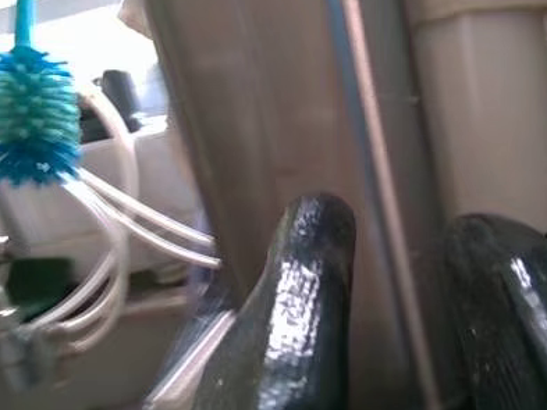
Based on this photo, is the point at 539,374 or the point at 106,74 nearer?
the point at 539,374

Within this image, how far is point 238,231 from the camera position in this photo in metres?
0.248

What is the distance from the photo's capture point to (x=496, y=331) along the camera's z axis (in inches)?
2.59

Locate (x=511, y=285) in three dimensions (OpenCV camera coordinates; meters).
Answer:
(0.029, 0.010, 0.066)

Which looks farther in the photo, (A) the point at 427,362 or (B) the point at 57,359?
(B) the point at 57,359

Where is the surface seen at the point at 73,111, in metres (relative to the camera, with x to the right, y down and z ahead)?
(-0.121, -0.057, 0.349)

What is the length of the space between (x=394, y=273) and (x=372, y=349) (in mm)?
39

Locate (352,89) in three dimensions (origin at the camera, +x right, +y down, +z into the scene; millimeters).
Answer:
(30, -43, 203)

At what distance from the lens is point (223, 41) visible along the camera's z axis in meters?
0.213

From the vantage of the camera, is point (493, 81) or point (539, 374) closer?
point (539, 374)

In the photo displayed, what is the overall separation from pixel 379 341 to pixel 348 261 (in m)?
0.168

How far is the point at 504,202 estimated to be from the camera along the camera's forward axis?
320 millimetres

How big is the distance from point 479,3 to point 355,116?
0.436 feet

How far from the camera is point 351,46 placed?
0.651 ft

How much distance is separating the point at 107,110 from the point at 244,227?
30.2cm

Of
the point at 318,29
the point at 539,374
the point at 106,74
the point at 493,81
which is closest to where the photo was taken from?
the point at 539,374

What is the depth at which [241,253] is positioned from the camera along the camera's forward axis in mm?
253

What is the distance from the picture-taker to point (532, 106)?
1.020 ft

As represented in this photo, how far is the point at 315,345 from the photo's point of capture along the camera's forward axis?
2.41 inches

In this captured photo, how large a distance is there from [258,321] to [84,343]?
13.45 inches

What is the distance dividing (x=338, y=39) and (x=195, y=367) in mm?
200

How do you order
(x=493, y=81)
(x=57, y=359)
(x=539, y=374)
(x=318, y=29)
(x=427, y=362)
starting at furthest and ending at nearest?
(x=57, y=359)
(x=493, y=81)
(x=427, y=362)
(x=318, y=29)
(x=539, y=374)

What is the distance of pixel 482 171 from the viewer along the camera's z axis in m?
0.315
